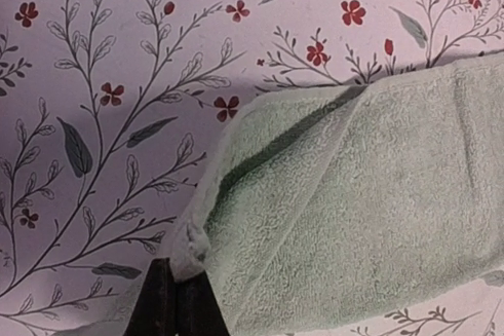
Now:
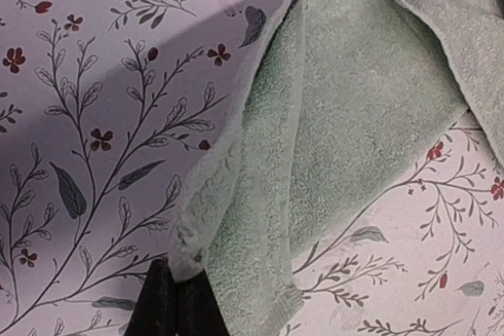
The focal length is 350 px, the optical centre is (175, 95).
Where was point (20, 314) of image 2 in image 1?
[17, 279]
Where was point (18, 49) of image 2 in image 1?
[32, 4]
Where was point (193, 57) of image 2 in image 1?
[211, 12]
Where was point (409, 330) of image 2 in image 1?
[427, 318]
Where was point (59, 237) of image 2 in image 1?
[62, 197]
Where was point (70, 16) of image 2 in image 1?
out of view
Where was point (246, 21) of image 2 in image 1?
out of view
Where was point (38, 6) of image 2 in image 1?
out of view
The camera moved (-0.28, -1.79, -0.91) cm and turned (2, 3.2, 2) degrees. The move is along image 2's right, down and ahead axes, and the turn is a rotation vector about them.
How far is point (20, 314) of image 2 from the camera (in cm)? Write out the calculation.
Match in image 1: (17, 279)
Lens distortion: too large to triangulate
Depth by eye ≈ 17.6 cm
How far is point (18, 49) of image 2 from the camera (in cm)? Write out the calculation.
Match in image 1: (32, 4)
Lens distortion: too large to triangulate
Depth by eye ≈ 21.0 cm
